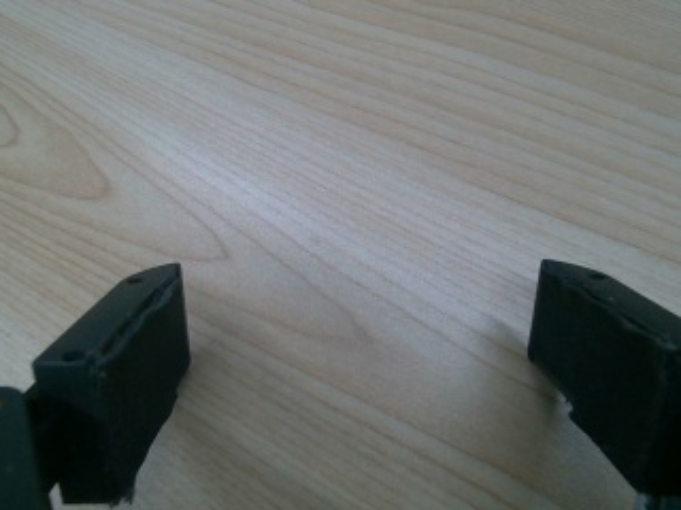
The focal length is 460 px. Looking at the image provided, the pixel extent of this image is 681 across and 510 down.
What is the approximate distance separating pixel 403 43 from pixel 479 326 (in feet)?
0.33

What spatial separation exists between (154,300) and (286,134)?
0.08 m

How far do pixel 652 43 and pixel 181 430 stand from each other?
0.19m

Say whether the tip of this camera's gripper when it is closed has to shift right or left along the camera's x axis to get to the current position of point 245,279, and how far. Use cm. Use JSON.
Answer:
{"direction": "left", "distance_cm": 2.7}

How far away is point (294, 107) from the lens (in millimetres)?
141

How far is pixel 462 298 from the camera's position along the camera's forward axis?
0.11 meters

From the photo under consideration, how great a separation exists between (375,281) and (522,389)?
0.04 metres

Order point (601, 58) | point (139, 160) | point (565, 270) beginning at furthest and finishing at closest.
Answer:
point (601, 58)
point (139, 160)
point (565, 270)

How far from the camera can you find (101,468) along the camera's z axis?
0.06 m

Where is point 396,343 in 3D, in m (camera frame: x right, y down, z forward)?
(0.013, 0.020, 0.106)

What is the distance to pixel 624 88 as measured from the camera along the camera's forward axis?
0.15 metres

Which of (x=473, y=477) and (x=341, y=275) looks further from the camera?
(x=341, y=275)

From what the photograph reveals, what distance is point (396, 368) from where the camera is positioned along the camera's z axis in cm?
10.3

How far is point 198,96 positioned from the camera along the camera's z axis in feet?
0.47

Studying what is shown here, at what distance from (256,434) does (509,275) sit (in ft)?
0.23

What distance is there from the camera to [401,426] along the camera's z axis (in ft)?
0.32

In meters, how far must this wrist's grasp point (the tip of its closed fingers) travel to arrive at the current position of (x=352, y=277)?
0.002

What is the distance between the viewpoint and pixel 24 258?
0.11 metres

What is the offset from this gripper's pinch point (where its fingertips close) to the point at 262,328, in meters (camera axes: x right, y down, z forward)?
(-0.022, 0.011, -0.006)

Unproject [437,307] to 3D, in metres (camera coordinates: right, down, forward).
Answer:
(0.023, 0.012, 0.111)

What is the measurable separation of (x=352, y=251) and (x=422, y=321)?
2.4cm

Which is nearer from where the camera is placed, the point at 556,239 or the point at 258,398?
the point at 258,398

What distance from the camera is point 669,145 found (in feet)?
0.45

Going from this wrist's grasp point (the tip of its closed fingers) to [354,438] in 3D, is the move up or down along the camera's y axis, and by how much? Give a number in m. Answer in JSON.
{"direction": "down", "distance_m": 0.032}

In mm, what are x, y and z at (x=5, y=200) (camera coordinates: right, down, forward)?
(-90, -15, 120)

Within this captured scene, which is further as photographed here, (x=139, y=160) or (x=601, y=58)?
(x=601, y=58)

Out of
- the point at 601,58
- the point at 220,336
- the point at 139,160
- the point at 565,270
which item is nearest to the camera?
the point at 565,270
